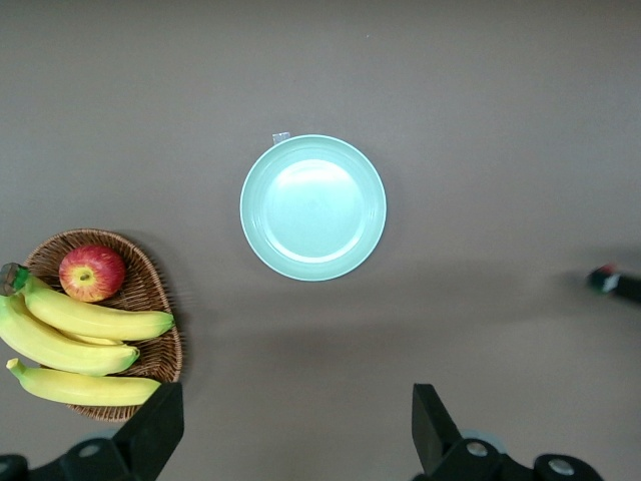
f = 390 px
The distance between the lens and the spot at pixel 520,426 is 57 centimeters.
The spot at pixel 227,21 and the spot at pixel 178,92 sit about 12 centimeters from each other.
The spot at pixel 544,122 appears at a camera distance of 53 centimeters.
